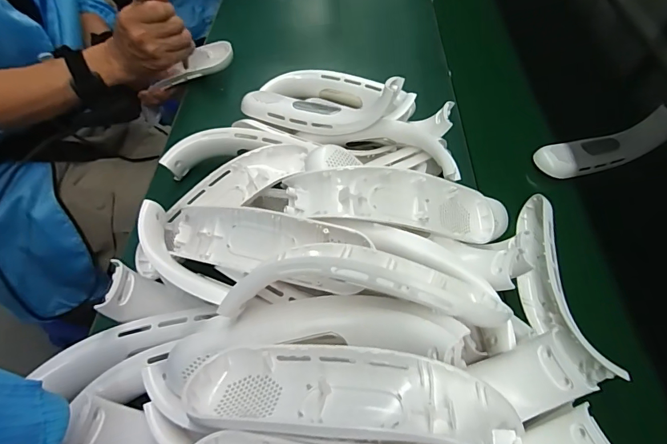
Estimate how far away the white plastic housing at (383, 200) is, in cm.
36.0
